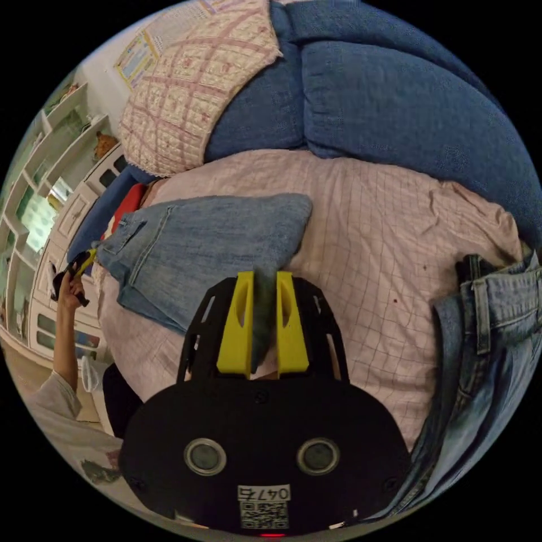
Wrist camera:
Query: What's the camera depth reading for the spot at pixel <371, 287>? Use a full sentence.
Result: The camera is separated from the spot at pixel <371, 287> by 20.6 centimeters.
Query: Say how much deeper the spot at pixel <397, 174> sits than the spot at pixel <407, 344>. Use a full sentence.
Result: The distance from the camera to the spot at pixel <397, 174> minus the distance to the spot at pixel <407, 344> comes out to 9.9 centimeters.
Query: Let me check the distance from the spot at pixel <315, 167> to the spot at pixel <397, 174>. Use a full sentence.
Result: The spot at pixel <315, 167> and the spot at pixel <397, 174> are 20.7 centimeters apart.
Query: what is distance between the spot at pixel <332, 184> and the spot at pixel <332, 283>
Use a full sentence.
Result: The straight-line distance between the spot at pixel <332, 184> and the spot at pixel <332, 283> is 22.6 centimeters.
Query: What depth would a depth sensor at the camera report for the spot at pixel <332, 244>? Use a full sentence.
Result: The spot at pixel <332, 244> lies at roughly 24.7 centimeters from the camera.
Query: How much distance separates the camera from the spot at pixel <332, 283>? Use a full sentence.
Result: Seen from the camera, the spot at pixel <332, 283> lies at a depth of 22.4 centimeters.
